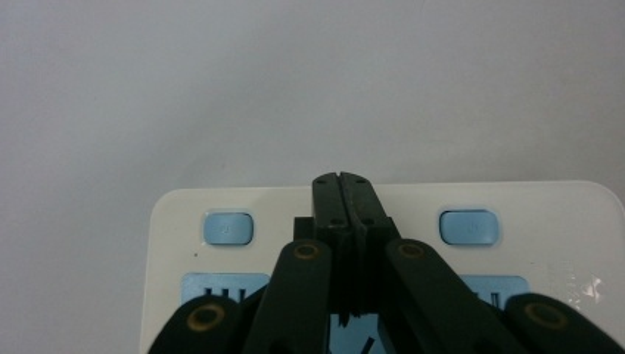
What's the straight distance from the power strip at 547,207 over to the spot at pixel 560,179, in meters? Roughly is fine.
0.04 m
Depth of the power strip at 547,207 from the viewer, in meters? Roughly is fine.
0.11 m
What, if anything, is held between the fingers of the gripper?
Nothing visible
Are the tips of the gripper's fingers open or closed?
Closed together
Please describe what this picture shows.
A black robotic gripper is positioned over a white power strip with light blue buttons and sockets, which rests on a plain grey-white surface.
